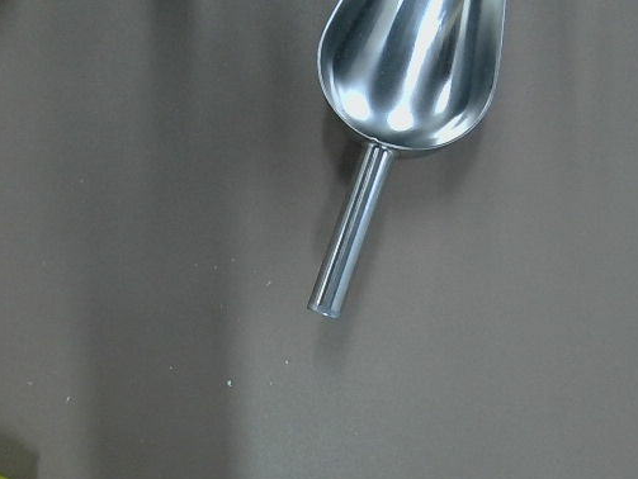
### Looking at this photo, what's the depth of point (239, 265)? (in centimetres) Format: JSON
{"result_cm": 36.3}

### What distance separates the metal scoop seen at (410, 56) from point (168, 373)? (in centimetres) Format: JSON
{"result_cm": 23.9}

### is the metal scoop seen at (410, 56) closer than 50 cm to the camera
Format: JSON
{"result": true}

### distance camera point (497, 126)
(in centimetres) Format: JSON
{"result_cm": 36.2}

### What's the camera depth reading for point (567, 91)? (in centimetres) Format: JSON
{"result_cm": 36.2}

